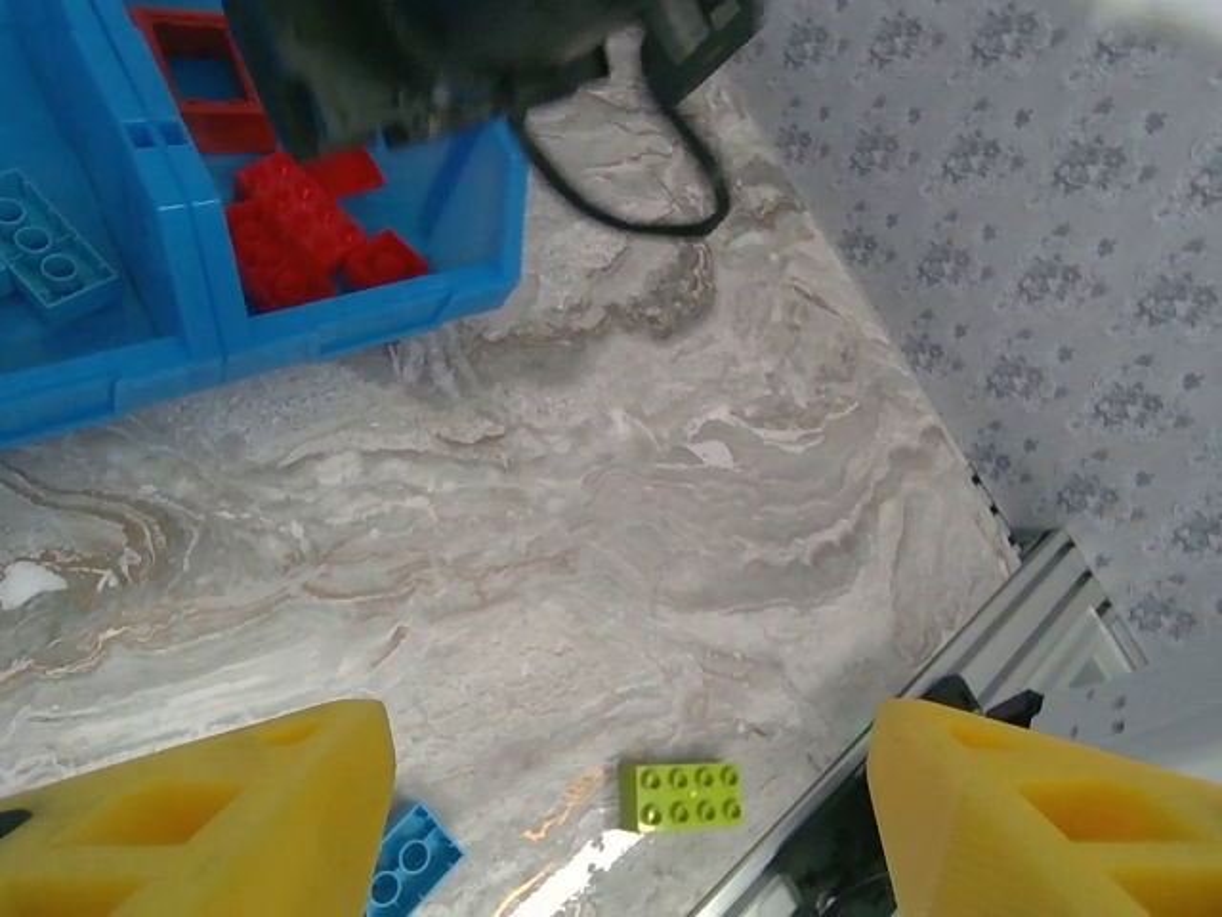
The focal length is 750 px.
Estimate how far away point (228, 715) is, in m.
0.32
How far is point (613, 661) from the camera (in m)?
0.41
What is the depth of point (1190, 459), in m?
0.56
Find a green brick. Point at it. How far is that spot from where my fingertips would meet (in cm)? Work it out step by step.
Where the fingertips would meet: at (630, 741), depth ≈ 9.3 cm
Green brick: at (663, 797), depth ≈ 37.9 cm
Ahead = object depth − fingertip depth = 37.9 − 9.3 = 28.6 cm
Right of the fingertips ≈ 2.1 cm
Down from the fingertips ≈ 13.7 cm
Total distance = √(ahead² + right² + down²) = √(28.6² + 2.1² + 13.7²) = 31.8 cm
